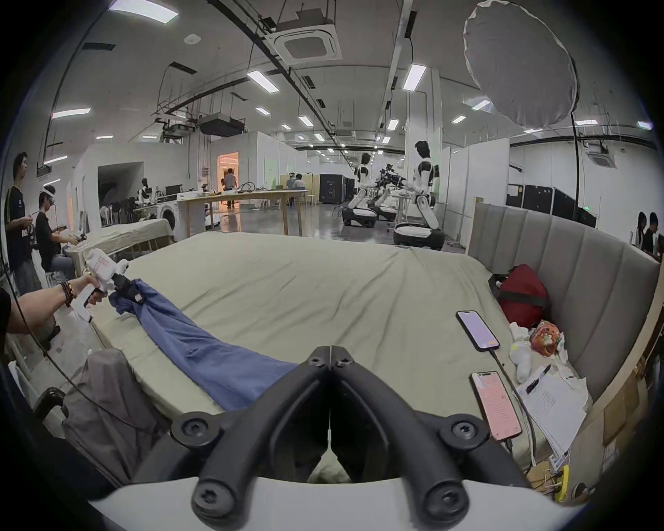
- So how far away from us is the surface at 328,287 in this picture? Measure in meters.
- 0.64 meters
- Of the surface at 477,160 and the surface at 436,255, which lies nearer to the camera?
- the surface at 436,255
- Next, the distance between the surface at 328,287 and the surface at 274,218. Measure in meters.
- 5.00 meters
